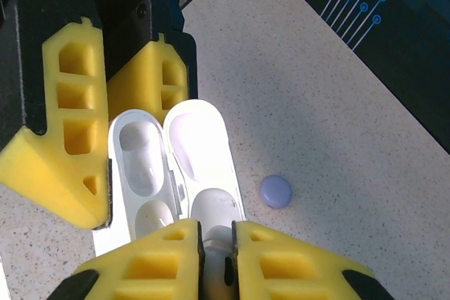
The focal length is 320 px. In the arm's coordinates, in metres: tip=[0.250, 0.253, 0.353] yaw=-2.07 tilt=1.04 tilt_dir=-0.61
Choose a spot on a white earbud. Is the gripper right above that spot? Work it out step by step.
White earbud: at (218, 277)
Spot straight below the gripper: (218, 235)
Gap right in the picture ≈ 0.000 m
Gap up in the picture ≈ -0.012 m
Picture right, in the arm's axes = (cos(yaw), sin(yaw)) = (cos(-2.07), sin(-2.07)) = (-0.479, -0.878)
Picture up, in the arm's axes = (-sin(yaw), cos(yaw)) = (0.878, -0.479)
Move = gap right × picture right + gap up × picture up = 0.000 × (-0.479, -0.878) + (-0.012) × (0.878, -0.479) = (-0.011, 0.006) m
New position = tip + move = (0.250, 0.253) + (-0.011, 0.006) = (0.239, 0.259) m
Length of the move = √((-0.011)² + 0.006²) = 0.013 m
Lined up (within 0.02 m)? 0.013 < 0.02, so yes
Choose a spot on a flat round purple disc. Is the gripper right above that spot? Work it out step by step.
Flat round purple disc: at (275, 191)
Spot straight below the gripper: (218, 235)
Gap right in the picture ≈ 0.149 m
Gap up in the picture ≈ 0.137 m
Picture right, in the arm's axes = (cos(yaw), sin(yaw)) = (cos(-2.07), sin(-2.07)) = (-0.479, -0.878)
Picture up, in the arm's axes = (-sin(yaw), cos(yaw)) = (0.878, -0.479)
Move = gap right × picture right + gap up × picture up = 0.149 × (-0.479, -0.878) + 0.137 × (0.878, -0.479) = (0.049, -0.196) m
New position = tip + move = (0.250, 0.253) + (0.049, -0.196) = (0.299, 0.057) m
Length of the move = √(0.049² + (-0.196)²) = 0.202 m
Lined up (within 0.02 m)? 0.202 ≥ 0.02, so no
